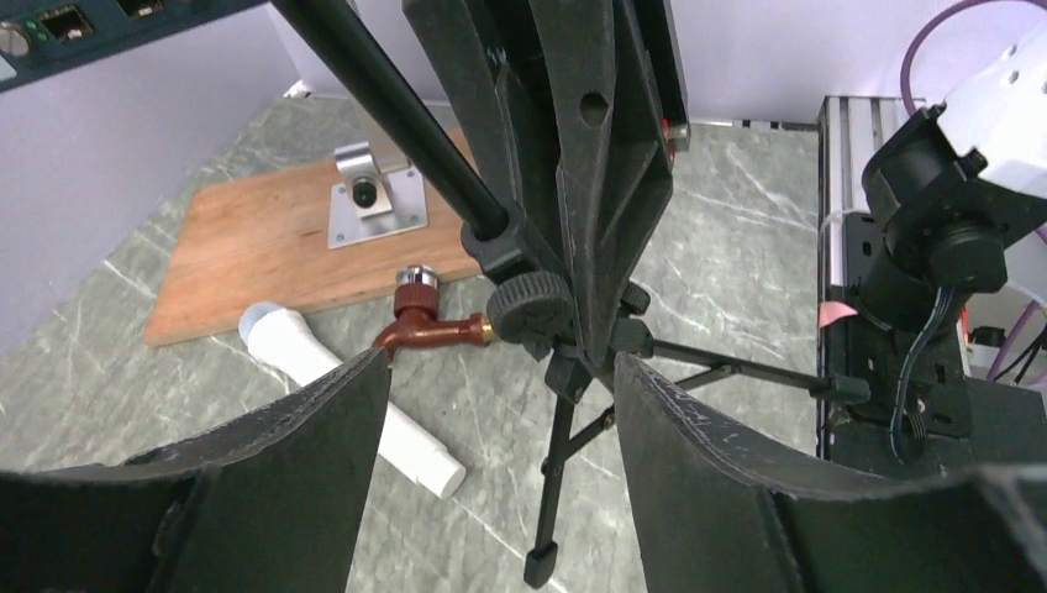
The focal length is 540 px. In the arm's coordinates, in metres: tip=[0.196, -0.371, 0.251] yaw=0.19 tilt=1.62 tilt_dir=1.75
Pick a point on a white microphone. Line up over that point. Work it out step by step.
White microphone: at (278, 336)
Where the gripper would land: (544, 506)
Offset right in the picture ~ -0.217 m
Offset up in the picture ~ 0.171 m
Picture right, in the arm's axes = (cos(yaw), sin(yaw)) = (cos(0.19), sin(0.19)) = (0.982, 0.189)
Picture up, in the arm's axes = (-sin(yaw), cos(yaw)) = (-0.189, 0.982)
Move = offset right * picture right + offset up * picture up = -0.217 * (0.982, 0.189) + 0.171 * (-0.189, 0.982) = (-0.245, 0.127) m
Target = tip + move = (0.196, -0.371) + (-0.245, 0.127) = (-0.049, -0.244) m
Length of the move = sqrt((-0.245)**2 + 0.127**2) = 0.276 m
Already lined up (within 0.02 m)? 0.276 >= 0.02, so no
